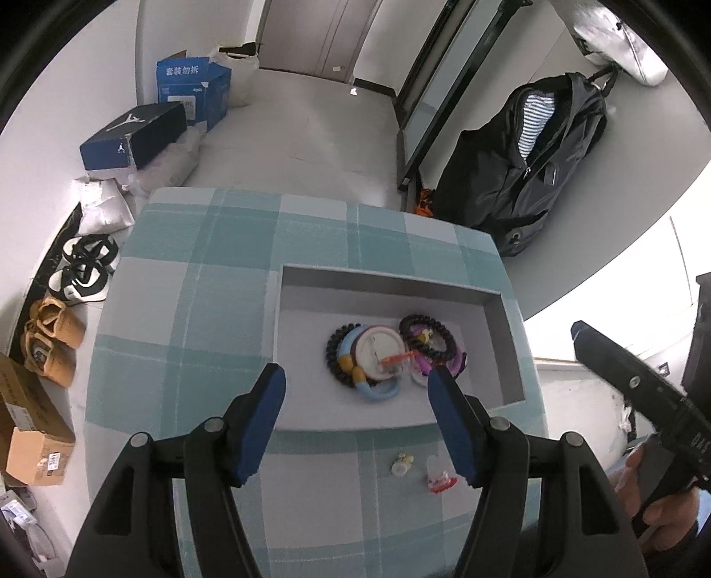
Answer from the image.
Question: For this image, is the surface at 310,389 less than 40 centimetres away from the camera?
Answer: Yep

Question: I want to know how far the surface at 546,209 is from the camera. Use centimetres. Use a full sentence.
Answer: The camera is separated from the surface at 546,209 by 38.9 centimetres.

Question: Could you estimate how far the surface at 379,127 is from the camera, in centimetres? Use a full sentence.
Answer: The surface at 379,127 lies at roughly 137.5 centimetres from the camera.

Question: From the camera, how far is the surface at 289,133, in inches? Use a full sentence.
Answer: The z-distance from the camera to the surface at 289,133 is 42.8 inches.

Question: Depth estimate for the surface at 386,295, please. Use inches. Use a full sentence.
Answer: From where the picture was taken, the surface at 386,295 is about 8.0 inches away.

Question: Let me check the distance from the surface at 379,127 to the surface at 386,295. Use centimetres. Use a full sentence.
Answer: The distance separating the surface at 379,127 and the surface at 386,295 is roughly 156.3 centimetres.

